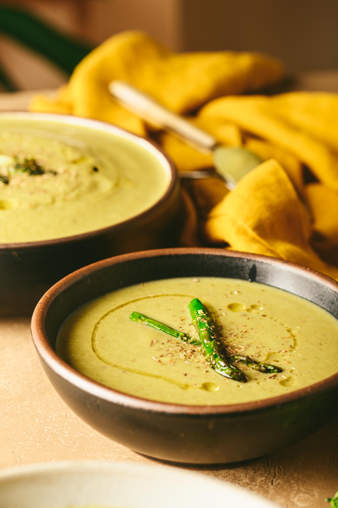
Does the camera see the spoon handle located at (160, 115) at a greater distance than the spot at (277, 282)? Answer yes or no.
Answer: yes
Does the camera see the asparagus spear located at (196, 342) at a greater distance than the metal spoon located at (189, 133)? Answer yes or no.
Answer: no
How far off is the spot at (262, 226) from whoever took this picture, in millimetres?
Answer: 529 mm
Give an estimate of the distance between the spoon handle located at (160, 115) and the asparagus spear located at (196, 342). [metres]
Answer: 0.262 m
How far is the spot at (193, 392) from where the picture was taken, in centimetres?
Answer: 41.3 cm
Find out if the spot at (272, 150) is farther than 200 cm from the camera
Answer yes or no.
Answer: no
